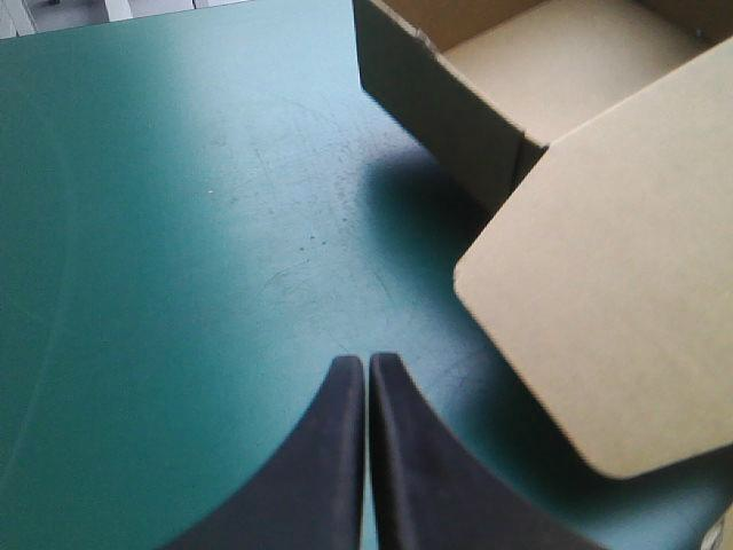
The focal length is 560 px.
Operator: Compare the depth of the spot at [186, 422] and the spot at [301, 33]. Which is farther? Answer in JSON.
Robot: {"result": "spot at [301, 33]"}
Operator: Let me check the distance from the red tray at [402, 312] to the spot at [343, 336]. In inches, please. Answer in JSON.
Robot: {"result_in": null}
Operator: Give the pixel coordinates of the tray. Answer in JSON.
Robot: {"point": [538, 69]}
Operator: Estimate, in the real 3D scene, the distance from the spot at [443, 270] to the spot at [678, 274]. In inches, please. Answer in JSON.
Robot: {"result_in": 6.8}
